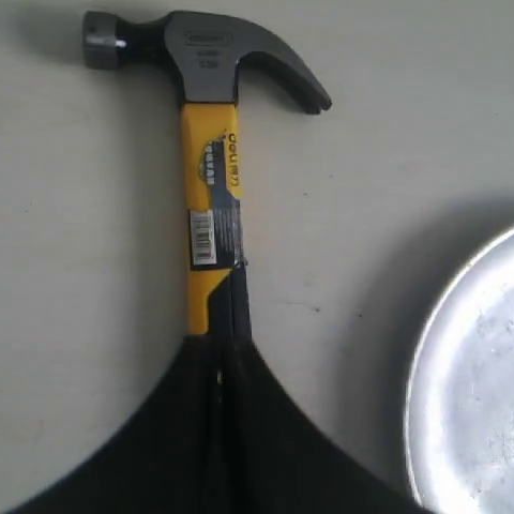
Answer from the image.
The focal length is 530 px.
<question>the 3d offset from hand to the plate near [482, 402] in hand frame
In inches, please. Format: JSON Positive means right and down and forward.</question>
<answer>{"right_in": 5.1, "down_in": 3.8, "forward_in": 4.5}</answer>
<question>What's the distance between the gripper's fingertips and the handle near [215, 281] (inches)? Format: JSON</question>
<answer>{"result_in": 4.0}</answer>
